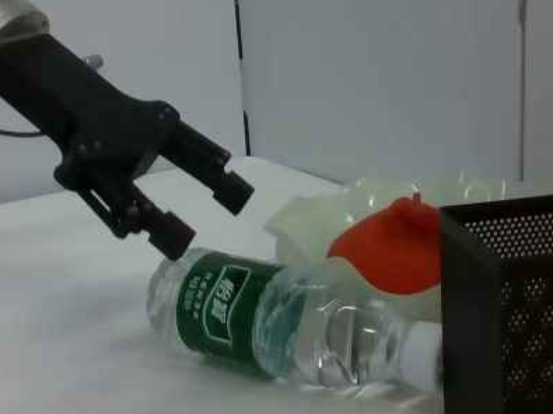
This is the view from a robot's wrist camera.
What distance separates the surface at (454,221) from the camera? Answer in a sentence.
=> It's about 36.8 cm away.
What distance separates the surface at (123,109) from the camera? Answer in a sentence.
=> It's about 44.7 cm away.
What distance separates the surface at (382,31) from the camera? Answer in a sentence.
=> It's about 73.3 cm away.
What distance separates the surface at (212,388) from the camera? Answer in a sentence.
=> It's about 46.8 cm away.
